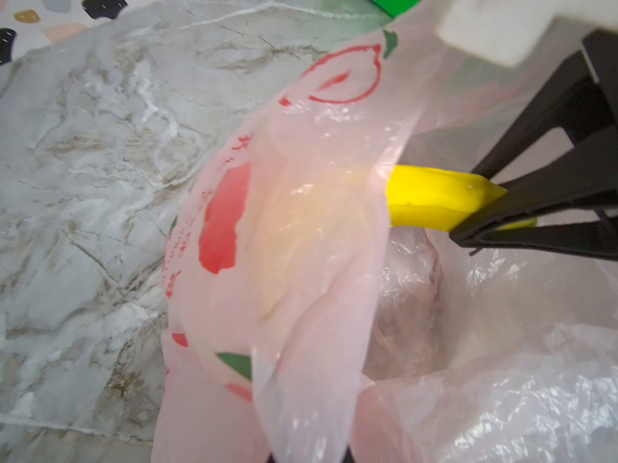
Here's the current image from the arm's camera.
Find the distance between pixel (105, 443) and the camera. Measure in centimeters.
20.0 centimeters or so.
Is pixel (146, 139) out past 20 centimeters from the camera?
yes
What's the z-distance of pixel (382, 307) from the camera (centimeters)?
Roughly 23.1 centimeters from the viewpoint.
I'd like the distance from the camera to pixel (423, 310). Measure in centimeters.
Maybe 22.9 centimeters.
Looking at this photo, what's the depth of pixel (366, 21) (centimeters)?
It's roughly 38.3 centimeters from the lens.
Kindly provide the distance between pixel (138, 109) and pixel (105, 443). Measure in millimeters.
I'd say 326 millimeters.
